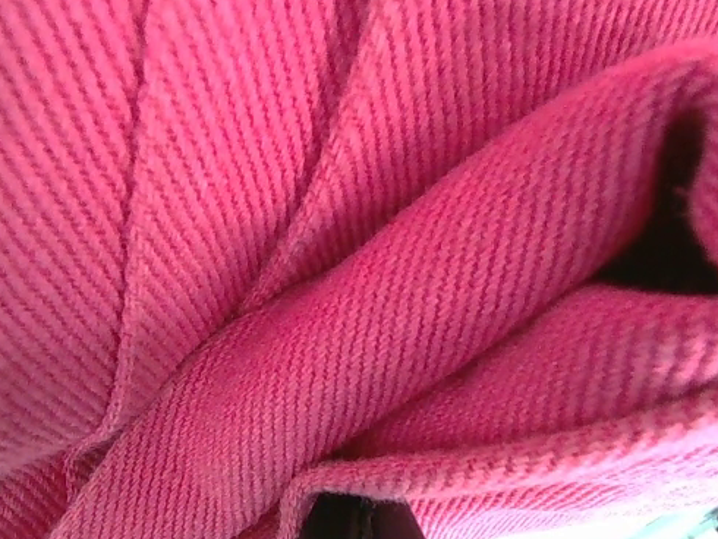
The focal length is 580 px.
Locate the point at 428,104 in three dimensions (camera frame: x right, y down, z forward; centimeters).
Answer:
(0.8, -1.8, 6.4)

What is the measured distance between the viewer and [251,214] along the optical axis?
66 millimetres

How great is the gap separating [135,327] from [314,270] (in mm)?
23

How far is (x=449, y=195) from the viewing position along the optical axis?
2.45 inches

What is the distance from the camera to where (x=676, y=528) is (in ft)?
1.346

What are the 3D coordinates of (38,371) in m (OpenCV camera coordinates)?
(-0.036, 0.011, 0.062)

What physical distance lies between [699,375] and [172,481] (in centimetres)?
6.4

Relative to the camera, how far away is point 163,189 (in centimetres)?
5.7

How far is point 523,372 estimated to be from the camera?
6.3 centimetres

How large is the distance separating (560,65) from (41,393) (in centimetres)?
6.9

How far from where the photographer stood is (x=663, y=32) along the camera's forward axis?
6.6cm

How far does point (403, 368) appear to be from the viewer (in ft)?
0.214

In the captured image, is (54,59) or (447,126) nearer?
(54,59)

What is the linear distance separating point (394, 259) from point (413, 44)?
0.022 m

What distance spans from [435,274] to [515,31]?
0.027 meters

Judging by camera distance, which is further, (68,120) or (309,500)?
(309,500)

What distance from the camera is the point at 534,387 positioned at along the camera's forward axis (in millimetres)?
62

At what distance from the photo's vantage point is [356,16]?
2.24 inches

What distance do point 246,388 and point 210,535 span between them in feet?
0.087

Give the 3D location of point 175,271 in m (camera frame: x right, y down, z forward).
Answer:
(-0.021, 0.000, 0.064)
